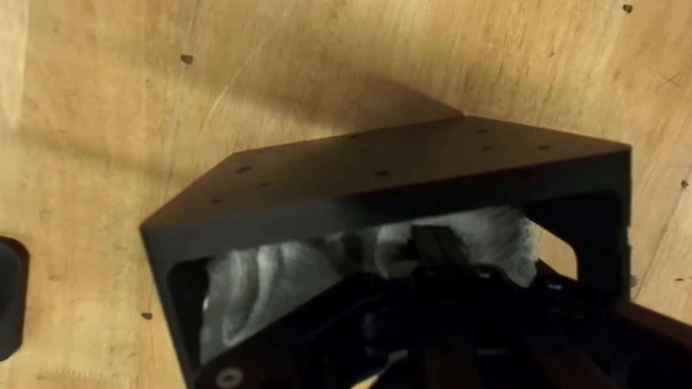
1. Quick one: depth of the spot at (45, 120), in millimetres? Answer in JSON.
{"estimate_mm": 229}
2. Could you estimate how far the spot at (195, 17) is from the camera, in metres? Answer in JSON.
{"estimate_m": 0.222}
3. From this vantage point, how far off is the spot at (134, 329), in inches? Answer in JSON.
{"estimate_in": 10.3}
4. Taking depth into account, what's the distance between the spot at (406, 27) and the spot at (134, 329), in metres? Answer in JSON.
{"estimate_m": 0.238}
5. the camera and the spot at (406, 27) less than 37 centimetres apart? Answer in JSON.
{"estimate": true}
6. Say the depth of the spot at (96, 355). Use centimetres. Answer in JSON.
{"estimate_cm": 26.3}
